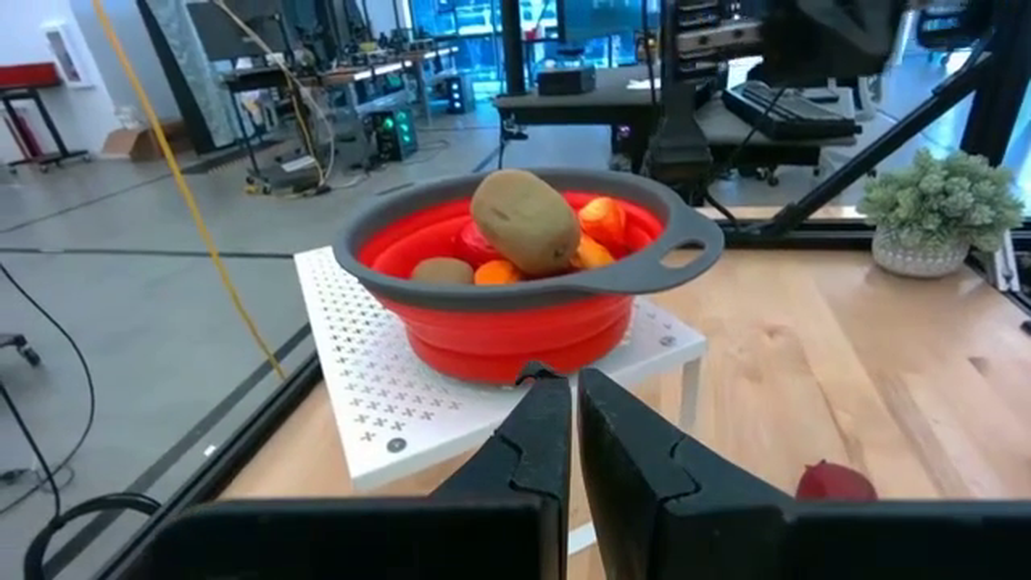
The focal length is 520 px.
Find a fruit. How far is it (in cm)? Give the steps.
Position in the image: (524, 216)
Endpoints: (486, 179), (569, 262)
Span in the image = √((569 - 486)² + (262 - 179)²) = 117 px
Actual span ≈ 6.8 cm
Distance = focal length × actual span / span in the image = 520 × 6.8 / 117 = 30.2 cm
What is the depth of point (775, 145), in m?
1.019
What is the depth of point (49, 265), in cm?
336.1
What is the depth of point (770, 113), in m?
1.028
